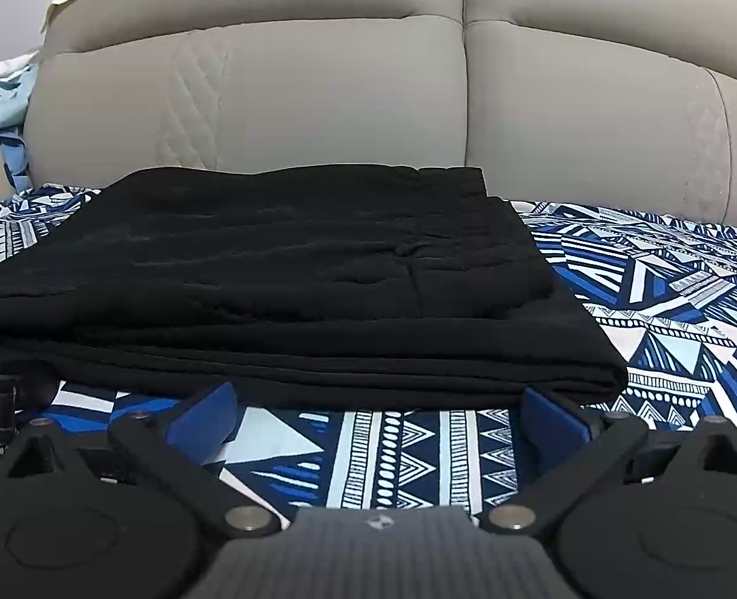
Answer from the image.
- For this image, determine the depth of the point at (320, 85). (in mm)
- about 486 mm
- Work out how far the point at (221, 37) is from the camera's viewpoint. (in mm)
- about 490 mm
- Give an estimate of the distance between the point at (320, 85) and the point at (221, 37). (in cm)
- about 16.0 cm
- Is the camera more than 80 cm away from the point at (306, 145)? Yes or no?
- no
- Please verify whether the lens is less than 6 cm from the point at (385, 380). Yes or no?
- no
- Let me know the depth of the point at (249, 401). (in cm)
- about 14.1 cm
